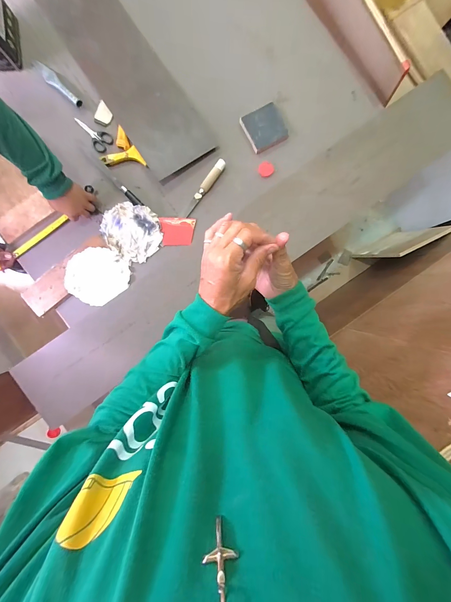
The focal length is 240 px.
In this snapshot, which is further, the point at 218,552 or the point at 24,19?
the point at 24,19

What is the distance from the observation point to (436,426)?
374 mm

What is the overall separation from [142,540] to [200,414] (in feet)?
0.354

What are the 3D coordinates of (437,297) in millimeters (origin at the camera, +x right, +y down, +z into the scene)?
(625, -10, 711)

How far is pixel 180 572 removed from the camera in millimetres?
129

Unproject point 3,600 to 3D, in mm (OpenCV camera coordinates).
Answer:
(-141, 190, 153)

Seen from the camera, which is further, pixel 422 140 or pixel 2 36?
pixel 422 140

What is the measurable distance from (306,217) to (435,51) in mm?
1458

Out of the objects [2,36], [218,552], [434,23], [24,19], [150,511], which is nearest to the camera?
[218,552]

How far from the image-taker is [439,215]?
3.749 ft

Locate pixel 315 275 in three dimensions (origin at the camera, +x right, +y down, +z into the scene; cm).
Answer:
(53.1, -14.8, 141.2)

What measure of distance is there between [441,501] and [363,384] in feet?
1.362

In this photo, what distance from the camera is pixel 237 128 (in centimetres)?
76.1

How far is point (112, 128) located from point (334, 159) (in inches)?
27.27

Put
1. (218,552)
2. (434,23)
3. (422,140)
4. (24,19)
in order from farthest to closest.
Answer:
(434,23) > (422,140) > (24,19) > (218,552)

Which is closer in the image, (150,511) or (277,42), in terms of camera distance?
(150,511)

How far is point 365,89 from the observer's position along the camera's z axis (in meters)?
0.790

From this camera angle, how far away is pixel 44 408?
2.311 ft

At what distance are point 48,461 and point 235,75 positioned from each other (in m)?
1.118

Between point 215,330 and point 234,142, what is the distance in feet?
2.252

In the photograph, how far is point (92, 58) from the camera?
75.8 cm

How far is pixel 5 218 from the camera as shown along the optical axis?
0.739m

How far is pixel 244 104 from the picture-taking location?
30.71 inches
